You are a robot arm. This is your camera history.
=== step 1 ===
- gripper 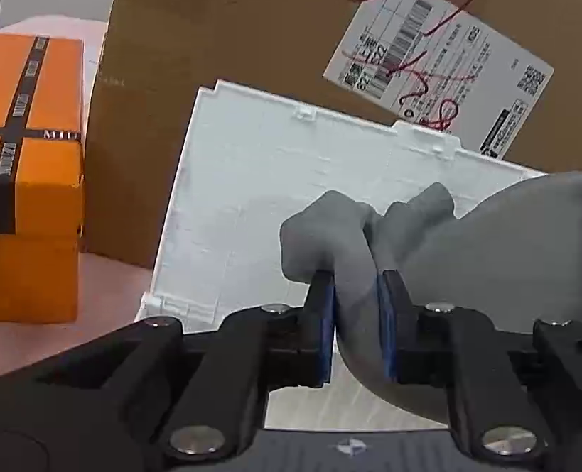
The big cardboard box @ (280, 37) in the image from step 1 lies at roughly 29.7 centimetres from the camera.
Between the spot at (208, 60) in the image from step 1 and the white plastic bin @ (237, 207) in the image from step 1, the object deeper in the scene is the spot at (208, 60) in the image from step 1.
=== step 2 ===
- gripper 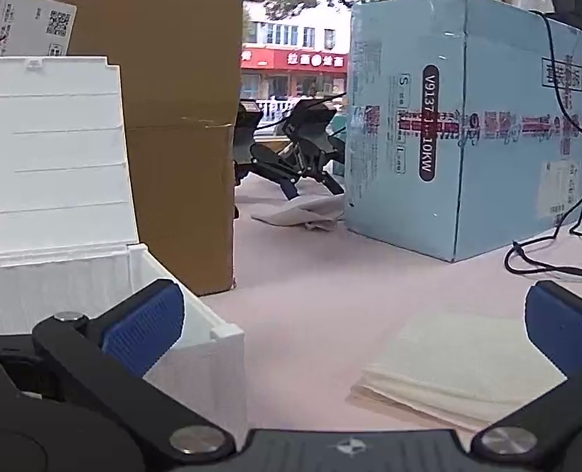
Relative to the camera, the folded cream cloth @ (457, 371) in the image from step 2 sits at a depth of 30.3 centimetres.
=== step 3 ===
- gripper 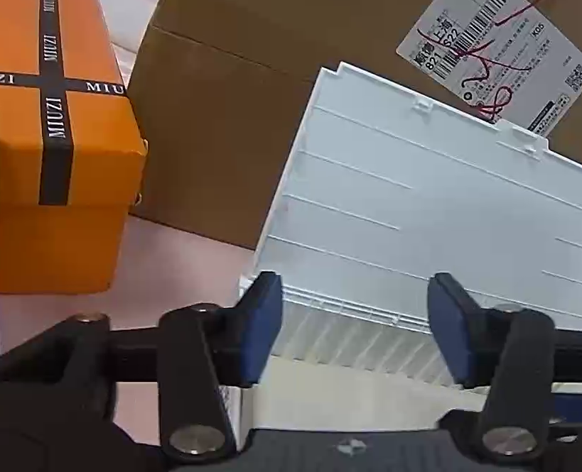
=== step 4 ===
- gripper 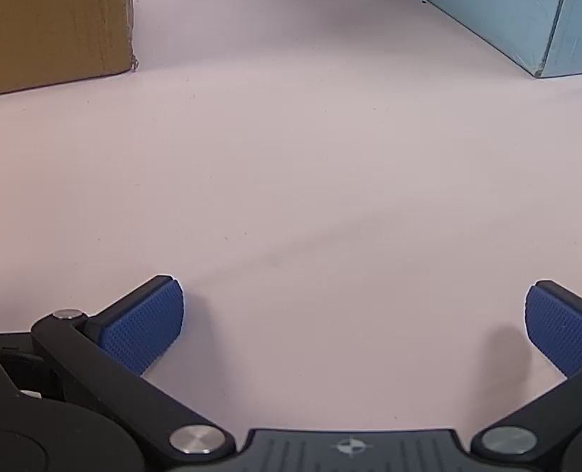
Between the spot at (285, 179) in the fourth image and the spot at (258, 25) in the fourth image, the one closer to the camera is the spot at (285, 179) in the fourth image.
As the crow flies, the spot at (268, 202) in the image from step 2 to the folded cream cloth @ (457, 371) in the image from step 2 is 55.2 centimetres.
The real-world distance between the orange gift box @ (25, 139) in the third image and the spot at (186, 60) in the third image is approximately 11.2 centimetres.
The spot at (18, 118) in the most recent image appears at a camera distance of 23.2 centimetres.
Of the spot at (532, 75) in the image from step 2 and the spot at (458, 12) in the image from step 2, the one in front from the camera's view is the spot at (458, 12) in the image from step 2.
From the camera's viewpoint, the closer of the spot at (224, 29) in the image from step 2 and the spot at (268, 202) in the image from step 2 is the spot at (224, 29) in the image from step 2.
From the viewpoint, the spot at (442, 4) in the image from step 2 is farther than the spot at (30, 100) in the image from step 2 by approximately 24.6 centimetres.
